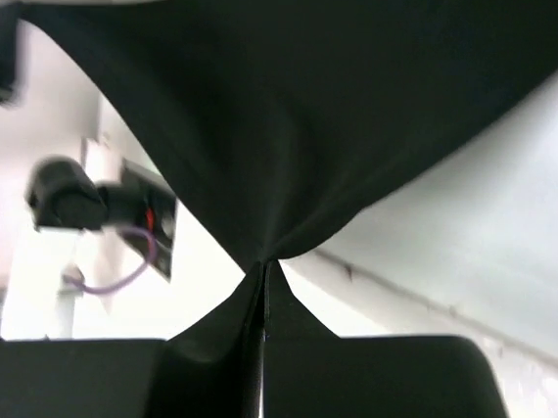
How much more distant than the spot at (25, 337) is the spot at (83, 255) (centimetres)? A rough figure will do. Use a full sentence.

The additional distance from the camera to the spot at (83, 255), beyond the spot at (25, 337), is 23 cm.

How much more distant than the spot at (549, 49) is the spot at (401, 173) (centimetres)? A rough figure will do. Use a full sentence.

The additional distance from the camera to the spot at (401, 173), beyond the spot at (549, 49), is 5 cm.

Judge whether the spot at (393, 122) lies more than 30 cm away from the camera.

no

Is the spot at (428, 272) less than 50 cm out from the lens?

yes

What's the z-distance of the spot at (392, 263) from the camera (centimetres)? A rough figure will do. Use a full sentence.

The distance from the camera to the spot at (392, 263) comes out to 26 cm.

